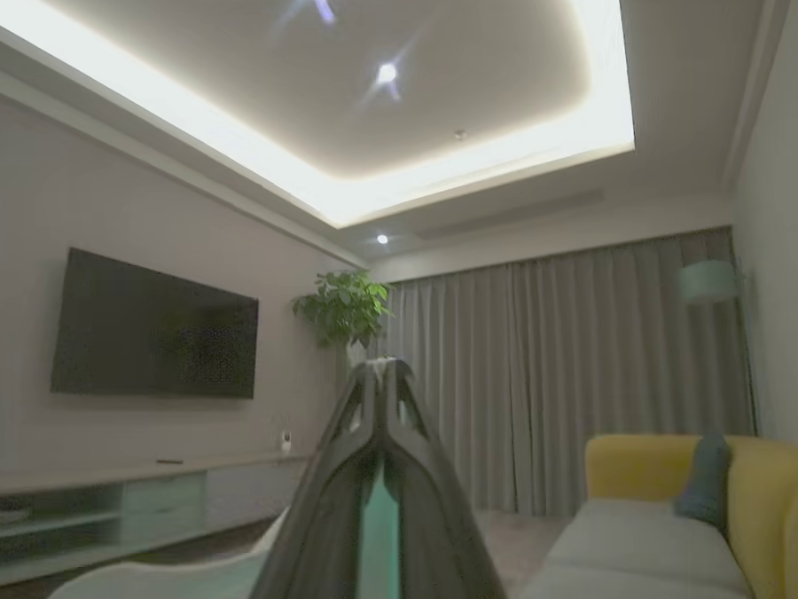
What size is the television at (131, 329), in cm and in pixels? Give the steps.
Physical span ≈ 114.3 cm
Opposite edges: (58, 319), (255, 346)
Span in pixels = √((255 - 58)² + (346 - 319)²) = 199 px
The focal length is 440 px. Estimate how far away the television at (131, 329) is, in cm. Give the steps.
Distance from the camera = focal length · physical span / span in pixels = 440 · 114.3 / 199 = 252.7 cm
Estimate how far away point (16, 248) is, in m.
1.94
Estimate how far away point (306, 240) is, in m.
3.66
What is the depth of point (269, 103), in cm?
250.5
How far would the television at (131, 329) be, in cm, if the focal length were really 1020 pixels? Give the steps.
Distance from the camera = focal length · physical span / span in pixels = 1020 · 114.3 / 199 = 585.9 cm
